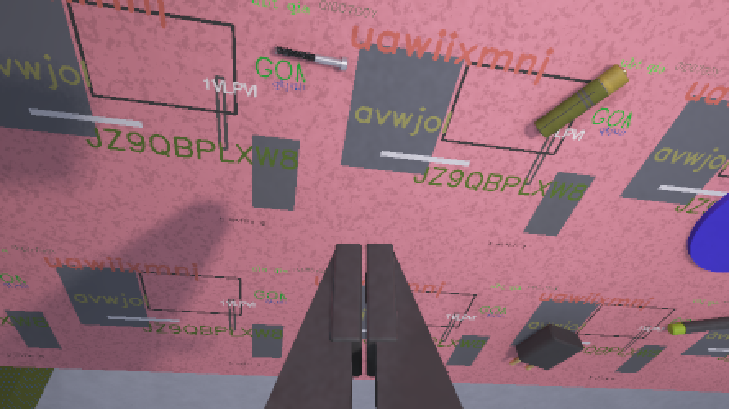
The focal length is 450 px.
lens-to-battery at pixel column 582, row 100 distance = 0.218 metres
the pen at pixel column 728, row 323 camera distance = 0.361 metres
the bolt at pixel column 315, row 58 distance from lens = 0.204 metres
